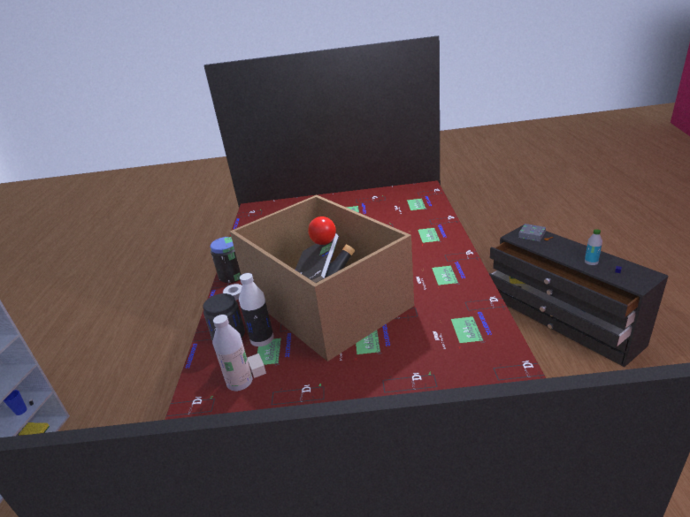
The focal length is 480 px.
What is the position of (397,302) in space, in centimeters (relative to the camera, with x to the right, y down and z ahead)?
(13.8, 11.6, 125.2)

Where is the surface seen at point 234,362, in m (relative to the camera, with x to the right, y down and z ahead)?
(-0.245, 0.232, 1.063)

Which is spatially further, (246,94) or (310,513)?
(246,94)

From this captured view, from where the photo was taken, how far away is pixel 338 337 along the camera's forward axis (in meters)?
1.15

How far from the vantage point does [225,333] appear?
1.03 meters

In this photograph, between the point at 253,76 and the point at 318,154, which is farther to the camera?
the point at 318,154

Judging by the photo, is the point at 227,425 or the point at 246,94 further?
the point at 246,94

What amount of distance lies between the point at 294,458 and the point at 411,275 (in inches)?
29.07

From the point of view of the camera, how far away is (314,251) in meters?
1.37

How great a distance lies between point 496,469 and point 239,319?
2.602ft

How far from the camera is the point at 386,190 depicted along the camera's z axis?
1987 millimetres

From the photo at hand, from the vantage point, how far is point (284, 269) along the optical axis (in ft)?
3.71

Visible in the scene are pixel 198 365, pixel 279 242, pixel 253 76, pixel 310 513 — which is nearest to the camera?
pixel 310 513

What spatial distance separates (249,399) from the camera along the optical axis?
1.08 meters

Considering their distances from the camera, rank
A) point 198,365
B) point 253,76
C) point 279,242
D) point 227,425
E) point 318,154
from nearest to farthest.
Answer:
point 227,425
point 198,365
point 279,242
point 253,76
point 318,154

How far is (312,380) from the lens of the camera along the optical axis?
110.7 centimetres

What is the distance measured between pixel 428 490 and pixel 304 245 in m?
0.97

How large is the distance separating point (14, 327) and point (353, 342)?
1.71 metres

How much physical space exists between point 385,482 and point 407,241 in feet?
2.21

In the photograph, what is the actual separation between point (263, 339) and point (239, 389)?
0.507 feet

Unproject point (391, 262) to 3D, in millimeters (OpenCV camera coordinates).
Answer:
(114, 11, 1179)

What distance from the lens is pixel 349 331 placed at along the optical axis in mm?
1169

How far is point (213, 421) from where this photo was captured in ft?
1.81
